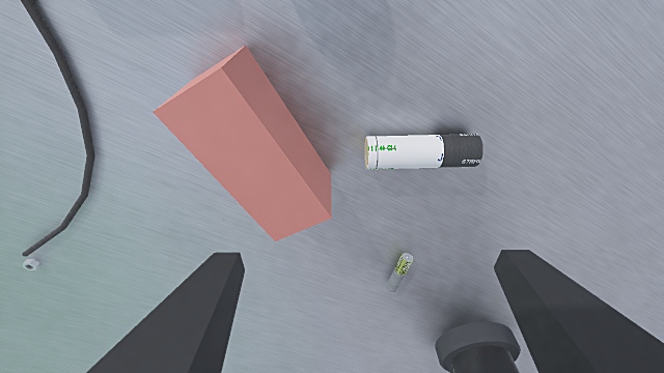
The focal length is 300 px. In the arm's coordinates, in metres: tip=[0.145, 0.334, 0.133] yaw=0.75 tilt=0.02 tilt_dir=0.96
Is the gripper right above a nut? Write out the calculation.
Nut: at (31, 264)
Going straight down, the gripper lands at: (348, 113)
Gap right in the picture ≈ -0.272 m
Gap up in the picture ≈ -0.129 m
Picture right, in the arm's axes = (cos(yaw), sin(yaw)) = (cos(0.75), sin(0.75)) = (0.732, 0.682)
Picture up, in the arm's axes = (-sin(yaw), cos(yaw)) = (-0.682, 0.732)
Move = gap right × picture right + gap up × picture up = -0.272 × (0.732, 0.682) + (-0.129) × (-0.682, 0.732) = (-0.111, -0.280) m
New position = tip + move = (0.145, 0.334) + (-0.111, -0.280) = (0.034, 0.054) m
Distance to move = √((-0.111)² + (-0.280)²) = 0.301 m
Lined up (within 0.02 m)? 0.301 ≥ 0.02, so no
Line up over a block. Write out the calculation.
Block: at (251, 145)
Going straight down, the gripper lands at: (348, 113)
Gap right in the picture ≈ -0.050 m
Gap up in the picture ≈ 0.003 m
Picture right, in the arm's axes = (cos(yaw), sin(yaw)) = (cos(0.75), sin(0.75)) = (0.732, 0.682)
Picture up, in the arm's axes = (-sin(yaw), cos(yaw)) = (-0.682, 0.732)
Move = gap right × picture right + gap up × picture up = -0.050 × (0.732, 0.682) + 0.003 × (-0.682, 0.732) = (-0.039, -0.032) m
New position = tip + move = (0.145, 0.334) + (-0.039, -0.032) = (0.106, 0.302) m
Distance to move = √((-0.039)² + (-0.032)²) = 0.050 m
Lined up before the move (within 0.02 m)? 0.050 ≥ 0.02, so no
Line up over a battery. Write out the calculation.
Battery: at (423, 151)
Going straight down, the gripper lands at: (348, 113)
Gap right in the picture ≈ 0.045 m
Gap up in the picture ≈ -0.018 m
Picture right, in the arm's axes = (cos(yaw), sin(yaw)) = (cos(0.75), sin(0.75)) = (0.732, 0.682)
Picture up, in the arm's axes = (-sin(yaw), cos(yaw)) = (-0.682, 0.732)
Move = gap right × picture right + gap up × picture up = 0.045 × (0.732, 0.682) + (-0.018) × (-0.682, 0.732) = (0.045, 0.018) m
New position = tip + move = (0.145, 0.334) + (0.045, 0.018) = (0.190, 0.352) m
Distance to move = √(0.045² + 0.018²) = 0.048 m
Lined up before the move (within 0.02 m)? 0.048 ≥ 0.02, so no
